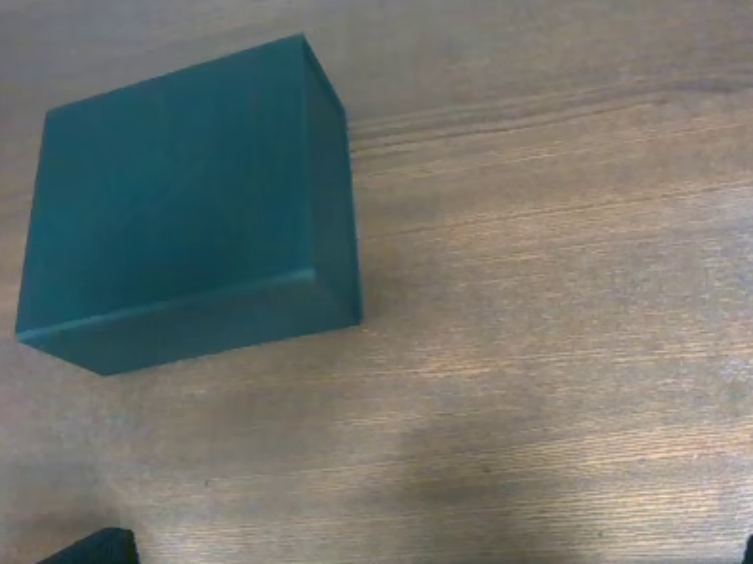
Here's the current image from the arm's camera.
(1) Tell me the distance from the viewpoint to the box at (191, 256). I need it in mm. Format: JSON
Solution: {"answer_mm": 373}
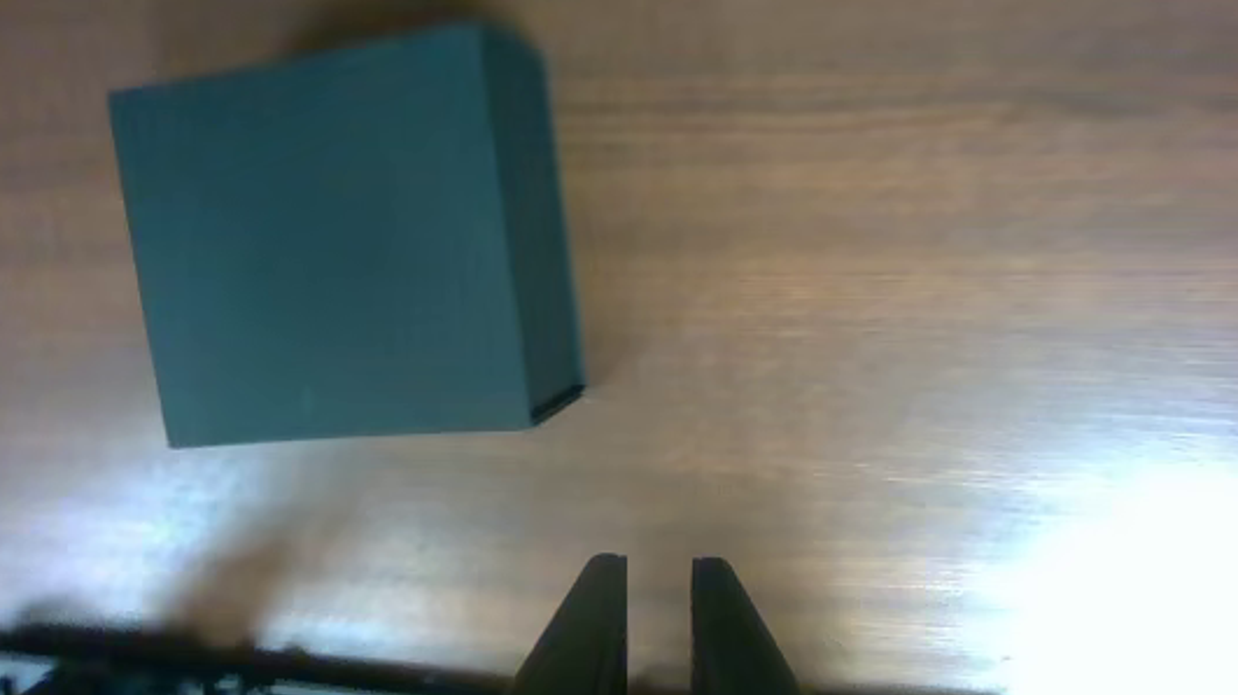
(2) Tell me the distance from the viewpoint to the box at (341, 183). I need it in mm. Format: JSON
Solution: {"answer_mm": 350}
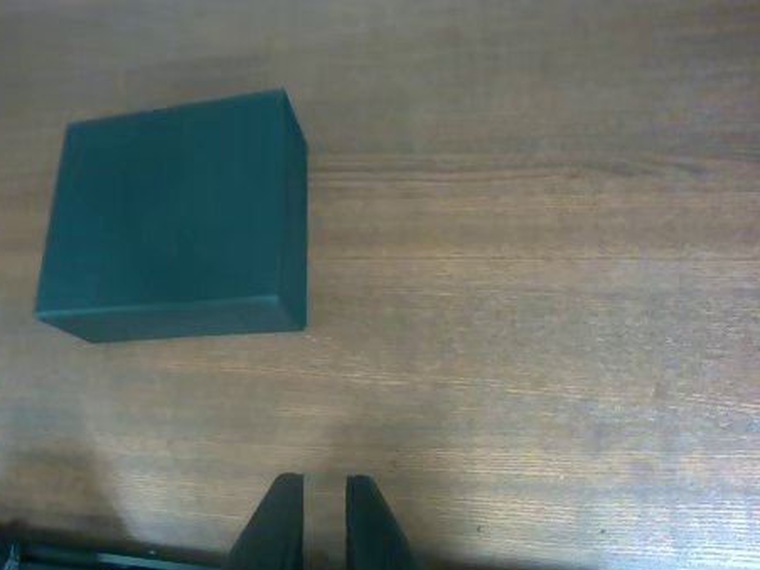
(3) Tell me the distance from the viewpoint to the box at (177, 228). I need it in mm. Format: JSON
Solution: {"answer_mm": 427}
